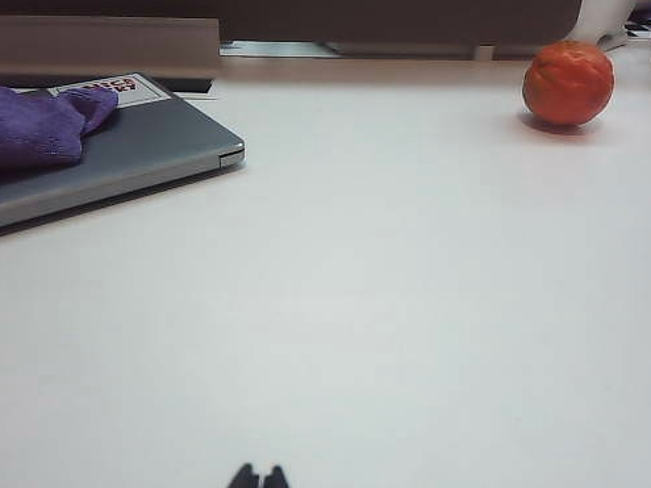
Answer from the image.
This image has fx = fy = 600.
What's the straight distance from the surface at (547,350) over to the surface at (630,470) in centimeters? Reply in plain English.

Estimated: 7cm.

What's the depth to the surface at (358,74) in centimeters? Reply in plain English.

Roughly 69cm.

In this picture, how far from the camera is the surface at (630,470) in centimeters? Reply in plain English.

Around 25cm.

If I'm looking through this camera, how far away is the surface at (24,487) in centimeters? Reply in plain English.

I'd say 24cm.

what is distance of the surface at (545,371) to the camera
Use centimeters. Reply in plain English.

I'd estimate 30cm.

